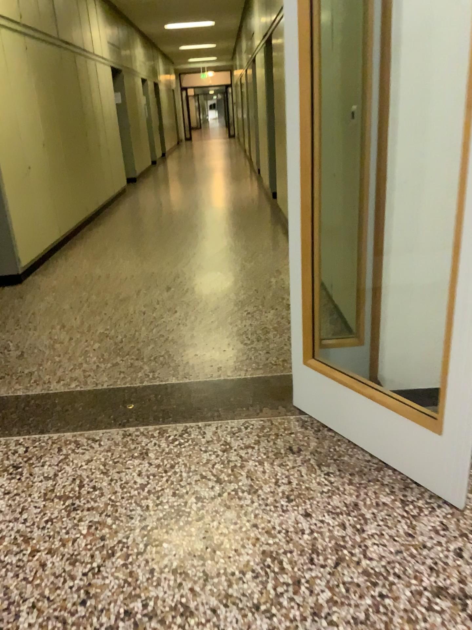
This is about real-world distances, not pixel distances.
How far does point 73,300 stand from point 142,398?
1.86 metres

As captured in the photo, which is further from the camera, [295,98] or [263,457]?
[263,457]

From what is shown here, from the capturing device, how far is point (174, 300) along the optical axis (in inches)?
164

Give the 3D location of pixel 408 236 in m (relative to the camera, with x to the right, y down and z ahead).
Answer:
(0.74, -0.31, 2.25)

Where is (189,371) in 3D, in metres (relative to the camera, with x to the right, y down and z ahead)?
(-0.26, 0.36, 3.00)

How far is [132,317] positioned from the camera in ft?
12.7

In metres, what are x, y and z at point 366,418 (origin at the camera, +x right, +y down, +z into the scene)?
(0.54, 0.45, 2.15)

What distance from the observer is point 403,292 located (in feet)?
7.62

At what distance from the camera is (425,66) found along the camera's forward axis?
2.01 meters

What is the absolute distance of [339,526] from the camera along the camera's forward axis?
6.00 feet

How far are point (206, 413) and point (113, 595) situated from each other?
1051 mm

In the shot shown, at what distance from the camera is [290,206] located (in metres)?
2.19

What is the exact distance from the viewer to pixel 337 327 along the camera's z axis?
314cm

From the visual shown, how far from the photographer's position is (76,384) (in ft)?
9.71

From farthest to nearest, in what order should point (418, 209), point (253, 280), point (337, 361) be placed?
point (253, 280) > point (337, 361) > point (418, 209)

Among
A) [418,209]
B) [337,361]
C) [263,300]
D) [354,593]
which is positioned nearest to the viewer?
[354,593]

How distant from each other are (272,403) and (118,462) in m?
0.81

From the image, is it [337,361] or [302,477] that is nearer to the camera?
[302,477]

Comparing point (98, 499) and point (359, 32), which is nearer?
point (98, 499)

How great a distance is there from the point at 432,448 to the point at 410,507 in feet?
0.75

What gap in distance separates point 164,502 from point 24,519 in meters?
0.52

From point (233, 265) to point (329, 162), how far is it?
1850 mm

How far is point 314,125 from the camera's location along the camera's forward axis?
2246 mm
